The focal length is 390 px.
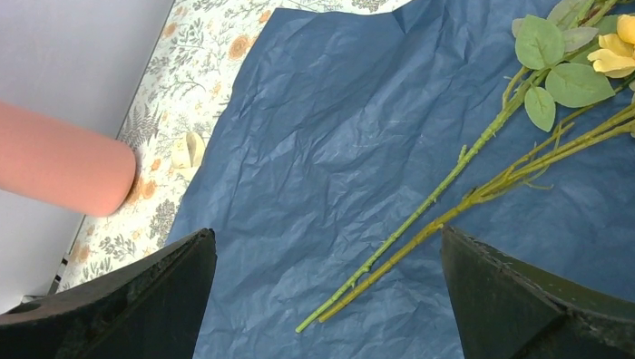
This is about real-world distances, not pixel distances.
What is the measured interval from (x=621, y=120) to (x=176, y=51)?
24.75 inches

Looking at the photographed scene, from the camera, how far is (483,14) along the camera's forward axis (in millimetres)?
331

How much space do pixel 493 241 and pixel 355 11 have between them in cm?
30.2

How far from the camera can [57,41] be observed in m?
0.668

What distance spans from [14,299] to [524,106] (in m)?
0.838

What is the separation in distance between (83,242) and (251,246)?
0.385 meters

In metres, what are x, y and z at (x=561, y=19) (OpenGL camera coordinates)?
(0.178, 0.117, -0.281)

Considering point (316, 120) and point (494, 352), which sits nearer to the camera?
point (494, 352)

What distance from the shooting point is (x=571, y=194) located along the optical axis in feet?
0.844

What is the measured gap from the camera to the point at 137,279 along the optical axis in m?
0.094

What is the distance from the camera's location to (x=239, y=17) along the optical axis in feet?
1.913

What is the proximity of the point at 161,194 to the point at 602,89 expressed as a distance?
1.673 ft

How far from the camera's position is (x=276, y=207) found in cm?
41.0

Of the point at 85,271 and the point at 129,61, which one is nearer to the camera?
the point at 85,271

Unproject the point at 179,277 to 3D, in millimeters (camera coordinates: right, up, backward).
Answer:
(-40, -29, -115)

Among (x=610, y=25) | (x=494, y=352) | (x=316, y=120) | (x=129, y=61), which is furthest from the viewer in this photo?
(x=129, y=61)

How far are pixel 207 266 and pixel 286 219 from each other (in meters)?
0.258

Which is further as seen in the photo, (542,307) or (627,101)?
(627,101)

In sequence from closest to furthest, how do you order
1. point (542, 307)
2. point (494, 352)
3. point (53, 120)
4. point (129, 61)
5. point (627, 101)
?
point (542, 307) < point (494, 352) < point (627, 101) < point (53, 120) < point (129, 61)

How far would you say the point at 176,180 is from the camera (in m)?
0.541

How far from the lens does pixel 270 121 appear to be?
44.9cm

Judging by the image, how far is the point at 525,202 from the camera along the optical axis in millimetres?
271

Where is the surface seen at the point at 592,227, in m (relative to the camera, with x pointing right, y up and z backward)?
(0.178, -0.031, -0.245)
